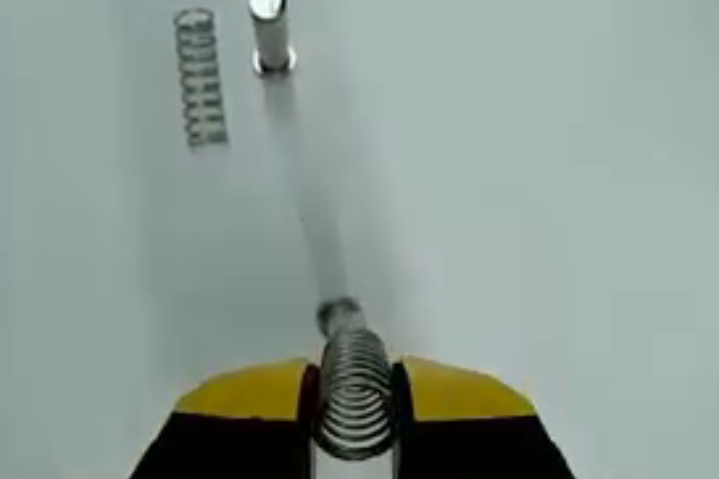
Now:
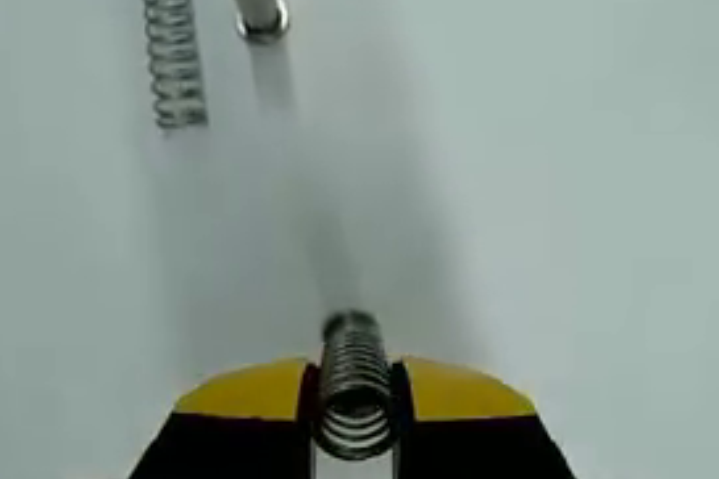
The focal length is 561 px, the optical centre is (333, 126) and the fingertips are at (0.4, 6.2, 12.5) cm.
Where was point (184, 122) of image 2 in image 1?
[209, 141]
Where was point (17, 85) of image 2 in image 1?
[59, 105]
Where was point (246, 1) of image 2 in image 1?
[264, 46]
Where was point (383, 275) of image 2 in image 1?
[372, 286]
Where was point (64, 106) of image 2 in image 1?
[103, 125]
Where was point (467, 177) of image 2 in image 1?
[439, 201]
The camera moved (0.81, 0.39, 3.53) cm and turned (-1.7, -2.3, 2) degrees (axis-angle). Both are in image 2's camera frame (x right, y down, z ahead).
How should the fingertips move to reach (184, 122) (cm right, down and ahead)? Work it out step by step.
Same point in image 1: (209, 141)
Lens distortion: small
With the camera's turn undone = (209, 141) rotated by (1.7, 2.3, -2) degrees = (233, 128)
Disparity in x = 233 - 184 = 49 px
Pixels from centre = 233 - 333 = -100 px
Depth = (focal length * move right - pixels from centre * move ahead) / disparity = (561 * 0.81 - (-100) * 3.53) / 49 = (454.41 - (-353)) / 49 = 807.41 / 49 = 16.5 cm
Right of the camera = (x - centre x) * depth / focal length = (184 - 333) * 16.5 / 561 = -4.4 cm
Down from the camera = (y - centre y) * depth / focal length = (122 - 126) * 16.5 / 561 = -0.1 cm
Offset = (right, down, depth) - fingertips = (-4.4, -0.1, 16.5) - (0.4, 6.2, 12.5) = (-4.8, -6.3, 4.0) cm
Between the fingers? no
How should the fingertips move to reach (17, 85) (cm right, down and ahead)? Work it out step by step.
Same point in image 1: (59, 105)
Lens distortion: too large to triangulate
Depth by eye ≈ 16.9 cm
Right of the camera ≈ -10.8 cm
Down from the camera ≈ -1.4 cm
Offset = (right, down, depth) - fingertips = (-10.8, -1.4, 16.9) - (0.4, 6.2, 12.5) = (-11.2, -7.6, 4.4) cm
Between the fingers? no
